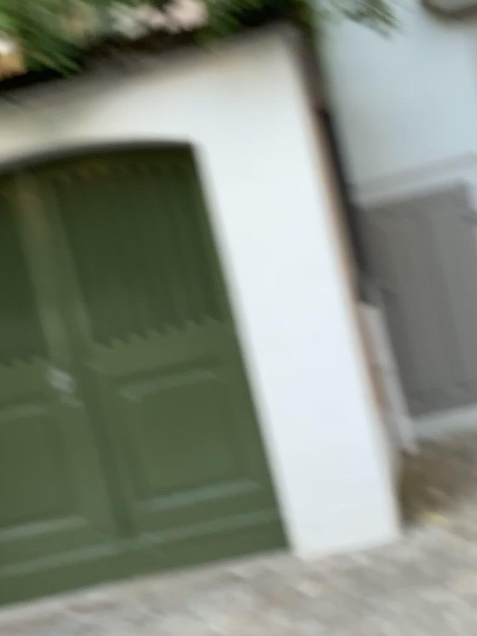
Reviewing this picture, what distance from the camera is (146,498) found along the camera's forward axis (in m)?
4.35

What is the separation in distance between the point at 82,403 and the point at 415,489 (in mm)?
1525

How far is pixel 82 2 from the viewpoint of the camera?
13.0 feet

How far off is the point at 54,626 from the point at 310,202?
1983mm

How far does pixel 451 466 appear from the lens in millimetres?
4514

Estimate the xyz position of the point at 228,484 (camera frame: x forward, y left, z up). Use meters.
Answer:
(4.29, 0.05, -0.73)

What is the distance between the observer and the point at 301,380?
4.03m

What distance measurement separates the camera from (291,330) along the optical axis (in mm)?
4025

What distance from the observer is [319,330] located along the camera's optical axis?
4.02 m

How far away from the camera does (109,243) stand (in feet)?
14.2

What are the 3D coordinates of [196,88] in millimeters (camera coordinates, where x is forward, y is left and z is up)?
(4060, 166, 914)

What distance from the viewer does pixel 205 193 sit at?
4.11 meters

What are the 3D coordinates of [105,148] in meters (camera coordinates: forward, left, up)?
(4.22, 0.55, 0.70)

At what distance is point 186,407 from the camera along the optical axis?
14.2ft
